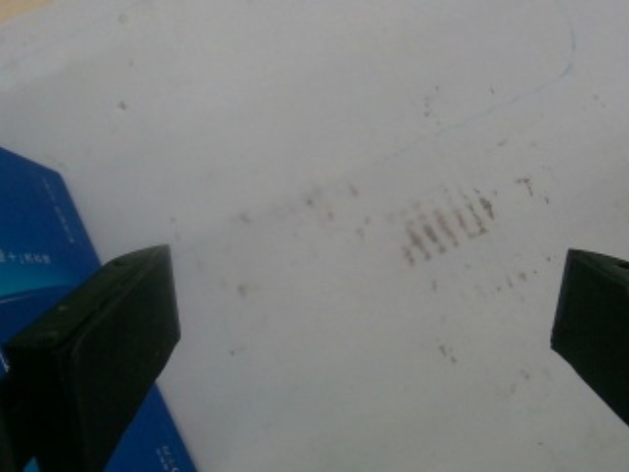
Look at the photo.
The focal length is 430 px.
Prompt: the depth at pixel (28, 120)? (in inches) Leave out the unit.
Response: 12.0

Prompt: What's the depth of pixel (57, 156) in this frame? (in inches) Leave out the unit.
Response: 11.9

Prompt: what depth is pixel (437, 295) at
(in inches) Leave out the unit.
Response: 11.7

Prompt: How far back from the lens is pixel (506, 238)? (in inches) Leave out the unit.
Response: 11.8

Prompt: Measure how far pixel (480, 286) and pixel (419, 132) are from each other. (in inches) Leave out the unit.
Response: 4.6

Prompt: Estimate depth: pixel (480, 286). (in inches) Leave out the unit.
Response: 11.7

